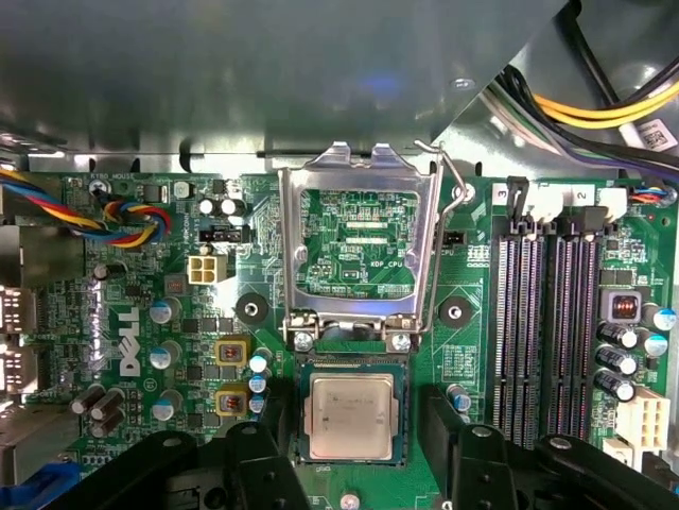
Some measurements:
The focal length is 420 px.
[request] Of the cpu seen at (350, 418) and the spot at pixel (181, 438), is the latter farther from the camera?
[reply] no
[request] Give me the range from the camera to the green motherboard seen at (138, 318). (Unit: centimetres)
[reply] Maybe 15.6 cm.
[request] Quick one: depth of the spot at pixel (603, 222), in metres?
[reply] 0.131 m.
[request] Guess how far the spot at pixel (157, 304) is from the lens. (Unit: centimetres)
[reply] It's about 14.9 cm away.
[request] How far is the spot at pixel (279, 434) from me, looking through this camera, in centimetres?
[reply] About 11.9 cm.
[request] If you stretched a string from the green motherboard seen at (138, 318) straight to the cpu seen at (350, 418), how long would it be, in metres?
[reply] Roughly 0.087 m in a straight line.
